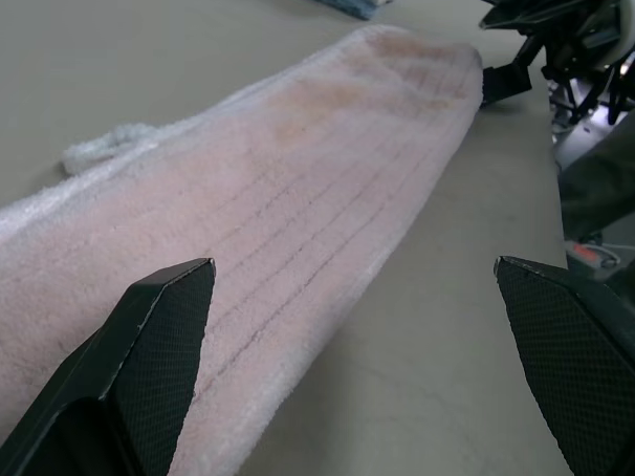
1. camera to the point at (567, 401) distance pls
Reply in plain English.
Its depth is about 7.2 cm.
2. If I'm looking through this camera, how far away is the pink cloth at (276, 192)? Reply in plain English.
Approximately 17.1 cm.
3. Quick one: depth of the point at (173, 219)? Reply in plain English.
Roughly 14.6 cm from the viewpoint.
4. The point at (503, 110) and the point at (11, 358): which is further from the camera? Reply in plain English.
The point at (503, 110), by depth.
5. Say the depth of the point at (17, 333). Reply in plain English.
It's roughly 10.6 cm from the lens.
